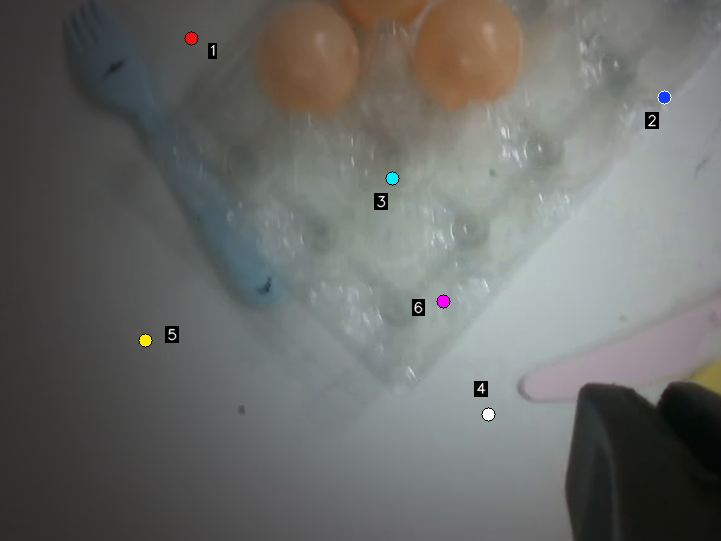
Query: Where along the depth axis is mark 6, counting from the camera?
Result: 359 mm
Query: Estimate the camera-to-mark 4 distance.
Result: 356 mm
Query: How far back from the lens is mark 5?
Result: 374 mm
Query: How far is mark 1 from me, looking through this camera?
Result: 378 mm
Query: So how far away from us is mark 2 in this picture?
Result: 355 mm
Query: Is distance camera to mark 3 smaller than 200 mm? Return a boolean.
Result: false
